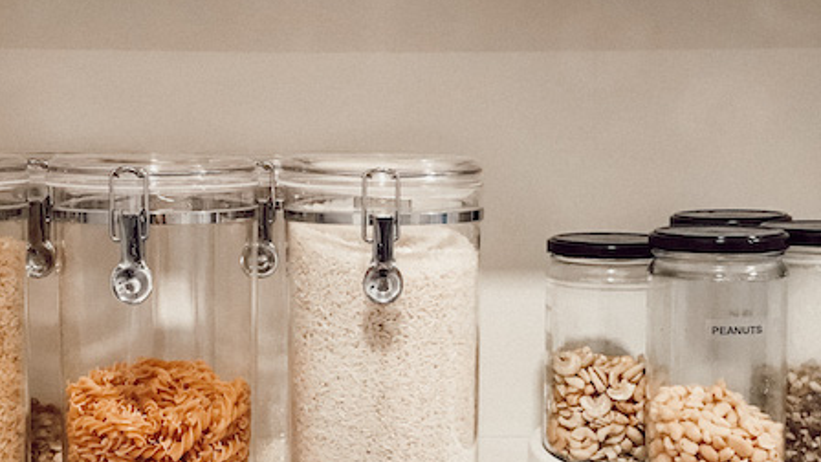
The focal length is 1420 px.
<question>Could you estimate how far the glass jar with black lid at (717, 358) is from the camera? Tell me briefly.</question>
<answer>Roughly 35.5 in.</answer>
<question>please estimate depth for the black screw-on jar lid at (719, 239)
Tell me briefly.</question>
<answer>Close to 34.0 in.</answer>
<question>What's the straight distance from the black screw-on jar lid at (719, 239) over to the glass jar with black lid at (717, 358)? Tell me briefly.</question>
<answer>Roughly 3.4 in in a straight line.</answer>
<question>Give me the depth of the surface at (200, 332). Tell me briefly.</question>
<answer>35.6 in.</answer>
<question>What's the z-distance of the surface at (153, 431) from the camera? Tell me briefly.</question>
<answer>It's about 33.1 in away.</answer>
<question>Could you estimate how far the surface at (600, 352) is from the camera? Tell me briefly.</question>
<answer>37.9 in.</answer>
